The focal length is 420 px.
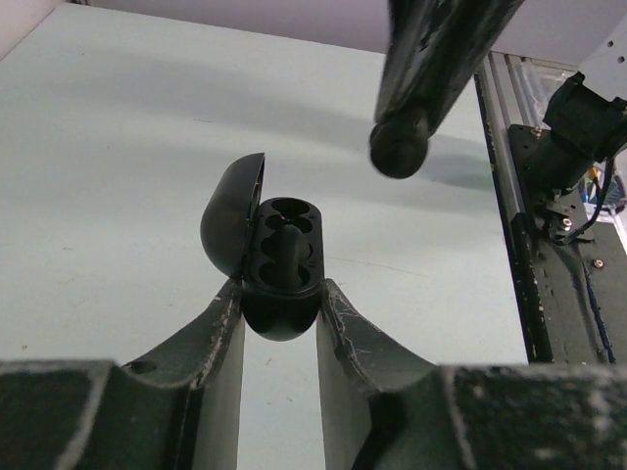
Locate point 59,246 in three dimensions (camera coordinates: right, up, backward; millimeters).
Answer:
(-260, -11, -414)

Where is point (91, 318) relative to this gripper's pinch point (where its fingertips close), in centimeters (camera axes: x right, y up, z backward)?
(-19.4, -5.8, -22.6)

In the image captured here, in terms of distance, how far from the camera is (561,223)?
0.505m

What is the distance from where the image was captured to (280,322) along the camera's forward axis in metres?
0.120

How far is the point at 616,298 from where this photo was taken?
18.22 inches

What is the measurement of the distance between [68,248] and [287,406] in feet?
0.887

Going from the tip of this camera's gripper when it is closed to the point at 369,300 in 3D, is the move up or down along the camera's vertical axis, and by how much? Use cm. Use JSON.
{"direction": "down", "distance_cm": 4.6}

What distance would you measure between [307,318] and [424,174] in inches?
18.18

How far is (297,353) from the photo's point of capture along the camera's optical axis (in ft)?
1.256

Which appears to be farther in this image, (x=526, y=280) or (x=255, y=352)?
(x=526, y=280)

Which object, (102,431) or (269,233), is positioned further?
(269,233)

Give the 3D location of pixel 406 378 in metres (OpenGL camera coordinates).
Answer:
(0.015, -0.024, -0.071)

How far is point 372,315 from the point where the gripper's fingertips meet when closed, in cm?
28.2

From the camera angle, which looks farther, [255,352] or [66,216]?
[66,216]

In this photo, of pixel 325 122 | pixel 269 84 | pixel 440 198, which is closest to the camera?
pixel 440 198

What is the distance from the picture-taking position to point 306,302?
12.0 centimetres

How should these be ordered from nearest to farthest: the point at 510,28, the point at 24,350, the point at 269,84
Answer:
the point at 24,350, the point at 269,84, the point at 510,28

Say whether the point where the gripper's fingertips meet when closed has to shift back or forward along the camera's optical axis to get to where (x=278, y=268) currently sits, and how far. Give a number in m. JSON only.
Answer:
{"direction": "back", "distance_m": 0.027}

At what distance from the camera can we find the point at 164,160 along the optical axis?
505mm

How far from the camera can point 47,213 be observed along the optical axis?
1.429 ft

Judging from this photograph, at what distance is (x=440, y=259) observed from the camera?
47.0 centimetres

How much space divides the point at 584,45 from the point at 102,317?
2.782ft

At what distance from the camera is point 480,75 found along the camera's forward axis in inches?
28.40

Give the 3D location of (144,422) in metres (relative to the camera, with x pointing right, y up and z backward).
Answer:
(-0.019, -0.021, -0.046)

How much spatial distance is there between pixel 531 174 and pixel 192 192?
1.385 feet

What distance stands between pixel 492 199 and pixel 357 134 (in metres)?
0.193

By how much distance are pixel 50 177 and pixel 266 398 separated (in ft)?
1.149
